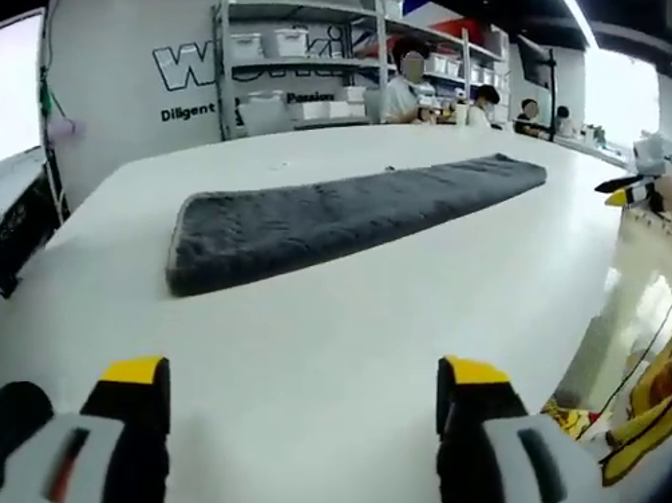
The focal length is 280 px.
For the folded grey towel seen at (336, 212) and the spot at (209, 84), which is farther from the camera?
That would be the spot at (209, 84).
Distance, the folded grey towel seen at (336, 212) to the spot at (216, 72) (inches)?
About 104.1 inches, straight-line.
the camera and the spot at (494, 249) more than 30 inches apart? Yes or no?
no
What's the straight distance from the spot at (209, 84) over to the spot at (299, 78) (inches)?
Approximately 37.1 inches.
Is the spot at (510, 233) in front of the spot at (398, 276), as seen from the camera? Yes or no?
no
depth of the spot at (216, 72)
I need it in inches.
About 81.8 inches from the camera.
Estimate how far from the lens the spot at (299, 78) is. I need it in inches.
It's about 99.5 inches away.
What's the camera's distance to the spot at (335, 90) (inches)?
I'd say 110.4 inches.
